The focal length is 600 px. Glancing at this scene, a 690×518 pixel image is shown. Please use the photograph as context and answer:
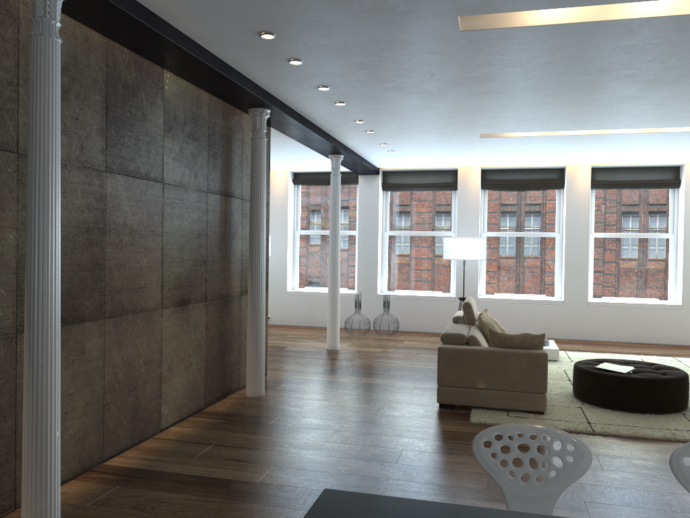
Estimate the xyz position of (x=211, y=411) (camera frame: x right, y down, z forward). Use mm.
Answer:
(-1220, 1393, 5477)

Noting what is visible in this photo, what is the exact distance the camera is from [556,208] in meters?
10.7

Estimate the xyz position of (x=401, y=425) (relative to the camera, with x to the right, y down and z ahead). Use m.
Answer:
(0.49, 1.43, 5.13)

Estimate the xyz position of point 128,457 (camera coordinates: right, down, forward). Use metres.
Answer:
(-1.54, 1.41, 4.24)

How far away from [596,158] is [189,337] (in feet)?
23.6

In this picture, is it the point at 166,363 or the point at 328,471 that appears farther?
the point at 166,363

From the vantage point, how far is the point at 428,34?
163 inches

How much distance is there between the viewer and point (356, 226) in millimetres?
11606

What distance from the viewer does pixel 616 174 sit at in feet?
34.0

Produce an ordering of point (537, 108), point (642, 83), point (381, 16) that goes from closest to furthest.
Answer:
point (381, 16) → point (642, 83) → point (537, 108)

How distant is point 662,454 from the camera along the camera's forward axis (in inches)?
177

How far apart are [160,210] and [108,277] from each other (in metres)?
0.81

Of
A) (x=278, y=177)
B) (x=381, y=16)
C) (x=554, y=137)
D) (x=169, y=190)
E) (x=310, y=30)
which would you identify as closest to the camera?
(x=381, y=16)

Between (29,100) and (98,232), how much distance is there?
1.08 m

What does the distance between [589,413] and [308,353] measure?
4.10m

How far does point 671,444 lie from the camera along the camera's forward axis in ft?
15.5

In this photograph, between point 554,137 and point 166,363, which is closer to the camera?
point 166,363

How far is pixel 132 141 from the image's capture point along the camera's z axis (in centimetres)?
436

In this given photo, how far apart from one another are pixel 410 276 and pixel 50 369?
8.61 m

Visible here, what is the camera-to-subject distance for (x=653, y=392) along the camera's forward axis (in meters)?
5.51

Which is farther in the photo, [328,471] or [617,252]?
[617,252]

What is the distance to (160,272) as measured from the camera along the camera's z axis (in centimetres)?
475

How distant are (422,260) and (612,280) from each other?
11.0 feet
